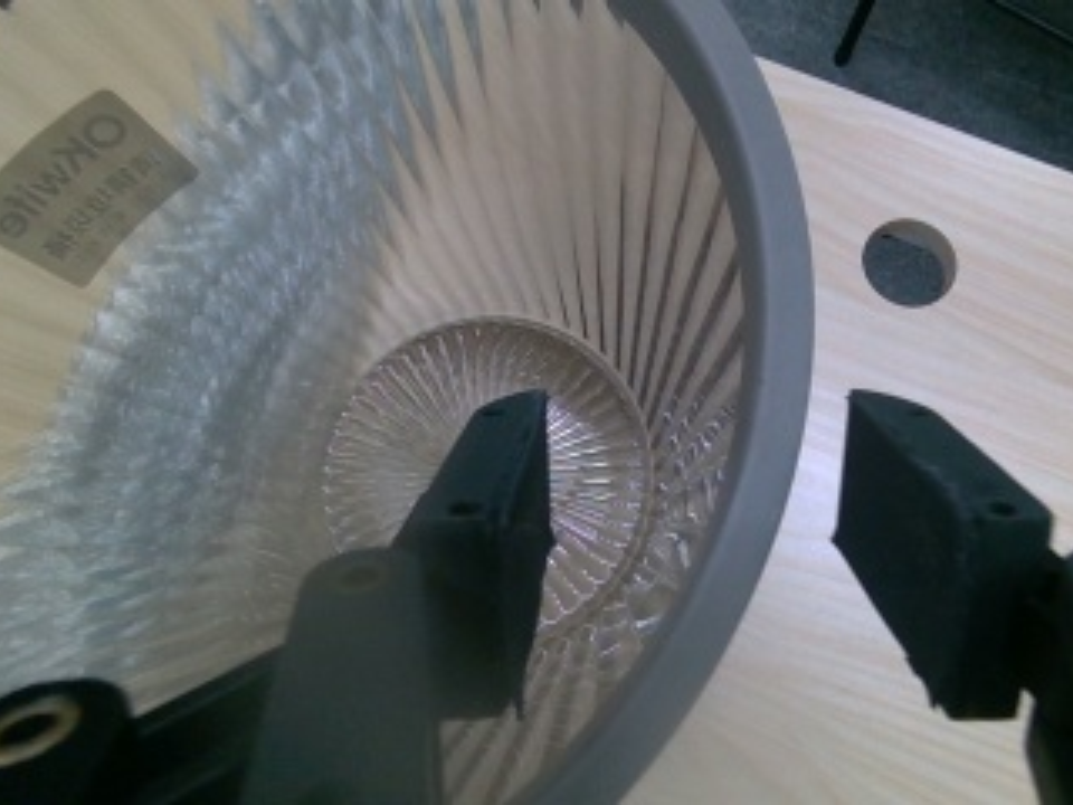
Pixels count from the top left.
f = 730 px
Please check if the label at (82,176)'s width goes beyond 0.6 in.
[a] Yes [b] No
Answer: a
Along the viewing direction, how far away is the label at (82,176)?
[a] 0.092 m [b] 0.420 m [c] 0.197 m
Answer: c
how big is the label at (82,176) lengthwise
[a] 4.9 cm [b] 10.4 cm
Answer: a
